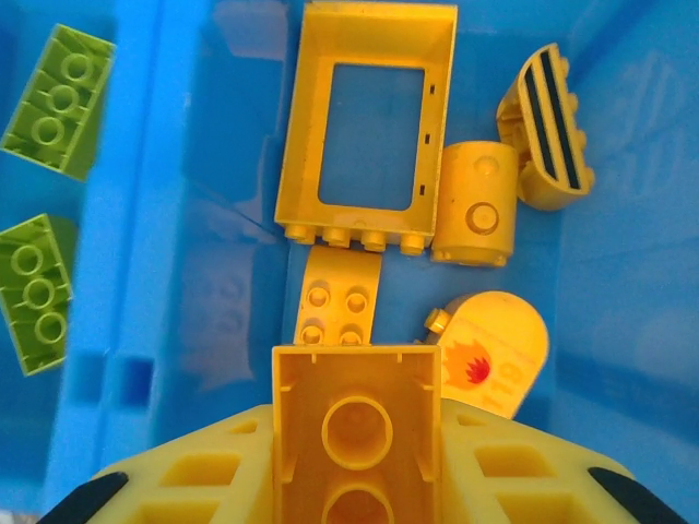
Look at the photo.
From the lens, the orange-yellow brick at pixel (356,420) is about 8 centimetres away.
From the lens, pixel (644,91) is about 14 centimetres away.
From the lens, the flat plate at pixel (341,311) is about 18 centimetres away.
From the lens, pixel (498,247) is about 17 centimetres away.
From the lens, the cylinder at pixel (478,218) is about 17 centimetres away.
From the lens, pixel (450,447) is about 7 centimetres away.
